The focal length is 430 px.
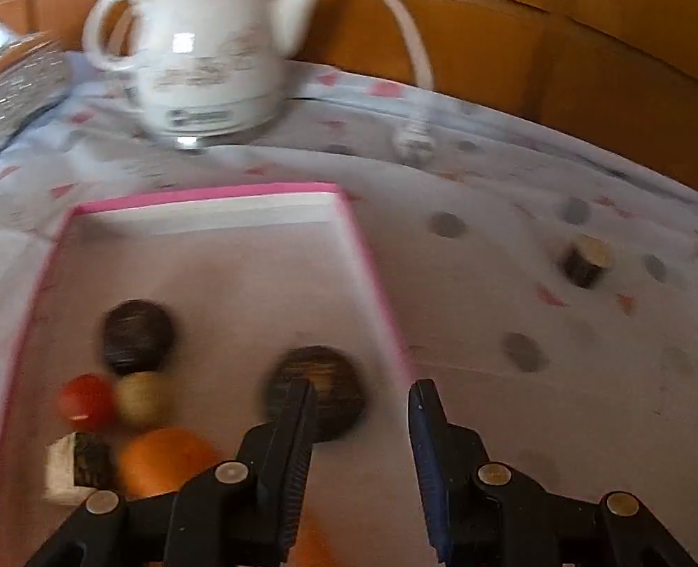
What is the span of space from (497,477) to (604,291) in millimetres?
281

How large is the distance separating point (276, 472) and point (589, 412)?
205mm

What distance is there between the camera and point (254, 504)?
0.07 m

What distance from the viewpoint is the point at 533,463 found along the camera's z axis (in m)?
0.19

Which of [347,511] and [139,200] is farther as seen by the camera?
[139,200]

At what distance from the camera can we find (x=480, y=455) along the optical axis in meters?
0.09

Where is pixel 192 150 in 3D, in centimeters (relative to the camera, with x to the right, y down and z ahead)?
(-14.3, -12.0, 36.0)

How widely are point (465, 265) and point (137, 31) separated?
1.158 ft

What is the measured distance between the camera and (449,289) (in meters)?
0.27

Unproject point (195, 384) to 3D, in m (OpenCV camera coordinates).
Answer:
(-0.075, 0.049, 0.197)

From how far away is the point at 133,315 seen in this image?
19.3 cm

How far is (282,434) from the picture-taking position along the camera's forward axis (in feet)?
0.31

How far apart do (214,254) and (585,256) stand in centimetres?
26.1

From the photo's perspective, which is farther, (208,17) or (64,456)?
(208,17)

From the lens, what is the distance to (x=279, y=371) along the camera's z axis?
0.603 ft

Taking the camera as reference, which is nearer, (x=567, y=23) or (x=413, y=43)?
(x=413, y=43)

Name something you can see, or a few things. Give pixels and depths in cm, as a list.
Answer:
- small dark cylinder [588,262]: 28.2 cm
- white kettle [202,48]: 30.6 cm
- pink-rimmed tray [364,265]: 25.1 cm
- red fruit [87,399]: 15.8 cm

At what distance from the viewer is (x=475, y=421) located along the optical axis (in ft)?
0.66
